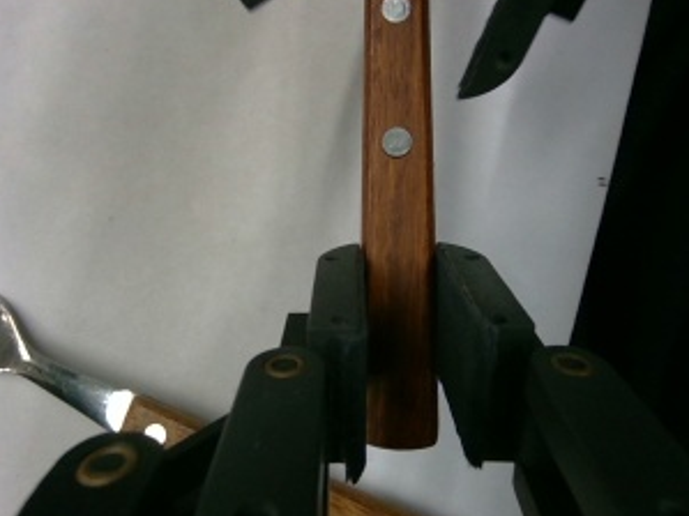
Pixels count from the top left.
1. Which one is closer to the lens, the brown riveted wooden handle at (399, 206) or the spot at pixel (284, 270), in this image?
The brown riveted wooden handle at (399, 206)
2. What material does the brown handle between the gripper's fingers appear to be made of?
Wood
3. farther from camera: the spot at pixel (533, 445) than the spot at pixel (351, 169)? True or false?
False
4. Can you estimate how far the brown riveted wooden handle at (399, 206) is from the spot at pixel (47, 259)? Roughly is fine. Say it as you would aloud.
Thirteen centimetres
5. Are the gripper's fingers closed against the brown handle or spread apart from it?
Closed against it
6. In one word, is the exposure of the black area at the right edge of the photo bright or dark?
Dark
